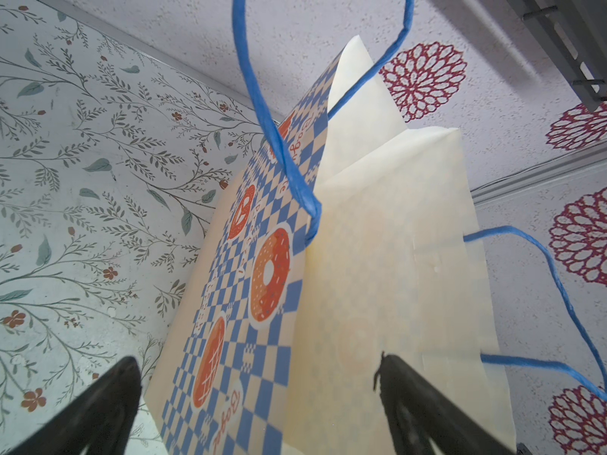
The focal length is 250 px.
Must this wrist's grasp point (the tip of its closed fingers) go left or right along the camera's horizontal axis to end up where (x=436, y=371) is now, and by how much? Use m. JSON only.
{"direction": "right", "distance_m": 0.110}

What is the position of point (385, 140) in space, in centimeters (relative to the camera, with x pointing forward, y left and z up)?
(25.4, -7.4, 7.6)

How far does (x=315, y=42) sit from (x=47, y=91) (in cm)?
39.9

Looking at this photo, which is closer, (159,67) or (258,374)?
(258,374)

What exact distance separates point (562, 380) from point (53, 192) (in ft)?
3.268

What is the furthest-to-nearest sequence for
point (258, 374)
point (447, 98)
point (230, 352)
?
point (447, 98) → point (230, 352) → point (258, 374)

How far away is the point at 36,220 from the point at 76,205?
1.61 inches

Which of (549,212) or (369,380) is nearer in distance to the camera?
(369,380)

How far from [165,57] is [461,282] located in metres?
0.508

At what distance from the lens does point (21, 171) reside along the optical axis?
245 millimetres

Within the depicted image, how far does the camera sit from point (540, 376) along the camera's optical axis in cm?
67.9

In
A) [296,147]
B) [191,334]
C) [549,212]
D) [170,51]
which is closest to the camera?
[296,147]

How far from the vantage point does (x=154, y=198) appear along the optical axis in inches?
12.95

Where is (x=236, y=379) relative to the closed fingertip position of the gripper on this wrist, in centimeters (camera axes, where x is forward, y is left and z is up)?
(2.7, 1.7, -1.9)

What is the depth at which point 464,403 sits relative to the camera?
0.186 metres

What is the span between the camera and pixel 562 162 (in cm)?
71.2

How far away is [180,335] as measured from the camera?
0.247m

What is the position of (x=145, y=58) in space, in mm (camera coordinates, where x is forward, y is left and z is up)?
(378, 257, 258)

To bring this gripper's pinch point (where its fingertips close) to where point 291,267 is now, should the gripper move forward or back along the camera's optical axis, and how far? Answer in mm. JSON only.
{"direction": "forward", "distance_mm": 21}

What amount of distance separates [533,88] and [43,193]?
796 mm

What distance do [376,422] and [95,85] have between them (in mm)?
497

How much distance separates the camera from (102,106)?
318 millimetres

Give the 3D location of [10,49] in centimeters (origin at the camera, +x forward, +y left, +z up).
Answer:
(26.8, 37.3, 21.5)

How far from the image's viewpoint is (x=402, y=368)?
0.087 meters

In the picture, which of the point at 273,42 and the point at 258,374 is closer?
the point at 258,374

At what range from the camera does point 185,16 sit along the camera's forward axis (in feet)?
1.243

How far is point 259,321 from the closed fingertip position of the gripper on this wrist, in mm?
30
